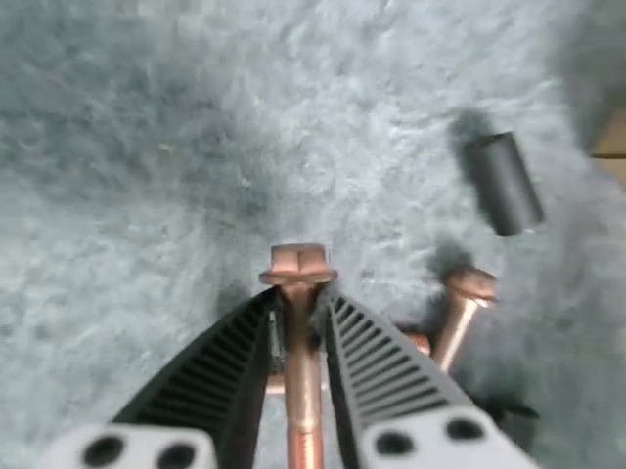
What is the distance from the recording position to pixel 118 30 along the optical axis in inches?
5.40

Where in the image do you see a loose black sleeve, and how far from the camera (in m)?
(504, 185), 0.148 m

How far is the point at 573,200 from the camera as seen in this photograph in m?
0.167

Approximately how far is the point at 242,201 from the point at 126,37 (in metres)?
0.062

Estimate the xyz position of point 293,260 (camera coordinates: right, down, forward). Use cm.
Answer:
(-0.5, 0.7, 12.1)

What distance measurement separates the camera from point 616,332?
17.7cm

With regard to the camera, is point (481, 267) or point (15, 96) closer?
point (15, 96)

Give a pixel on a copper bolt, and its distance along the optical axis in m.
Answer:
(300, 265), 0.120 m

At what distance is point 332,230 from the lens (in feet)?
0.514

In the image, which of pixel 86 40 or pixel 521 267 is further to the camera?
pixel 521 267

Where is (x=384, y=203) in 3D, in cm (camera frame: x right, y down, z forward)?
(2.6, -1.1, 15.7)

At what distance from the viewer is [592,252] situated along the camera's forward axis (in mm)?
171

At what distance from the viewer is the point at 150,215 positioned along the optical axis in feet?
0.486

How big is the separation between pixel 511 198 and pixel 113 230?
0.437ft

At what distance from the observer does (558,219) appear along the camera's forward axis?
16.7cm

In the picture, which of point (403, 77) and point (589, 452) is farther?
point (589, 452)

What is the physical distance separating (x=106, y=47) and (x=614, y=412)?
234 mm

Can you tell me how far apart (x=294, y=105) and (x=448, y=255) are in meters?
0.078

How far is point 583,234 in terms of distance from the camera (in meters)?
0.169
